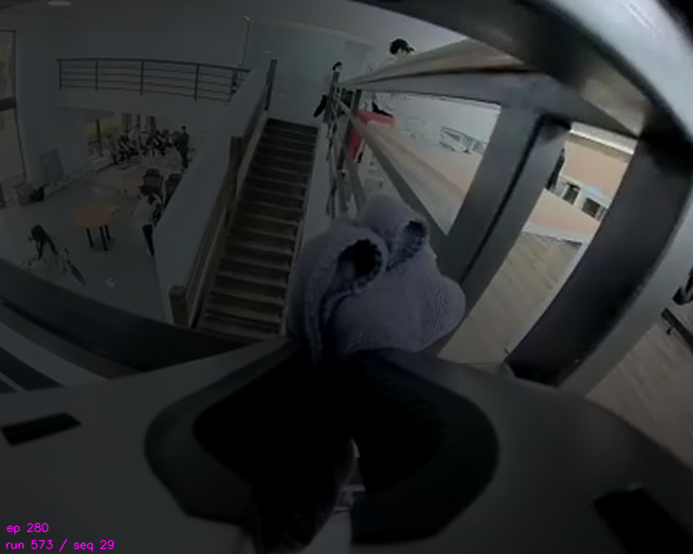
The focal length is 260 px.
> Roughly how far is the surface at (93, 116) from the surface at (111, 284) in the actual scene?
About 22.6 feet.
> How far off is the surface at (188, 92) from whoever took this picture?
About 14.4 feet.
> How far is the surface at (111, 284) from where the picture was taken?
About 12.1 feet.
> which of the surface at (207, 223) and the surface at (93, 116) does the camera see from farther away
The surface at (93, 116).
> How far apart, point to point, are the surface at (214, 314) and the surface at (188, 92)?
About 16.4 feet.
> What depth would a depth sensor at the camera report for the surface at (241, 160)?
About 12.9 feet.
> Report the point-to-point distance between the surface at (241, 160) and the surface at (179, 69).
About 10.7 feet.
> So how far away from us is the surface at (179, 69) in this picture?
About 13.3 feet.
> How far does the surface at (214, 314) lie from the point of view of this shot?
About 12.4 feet.
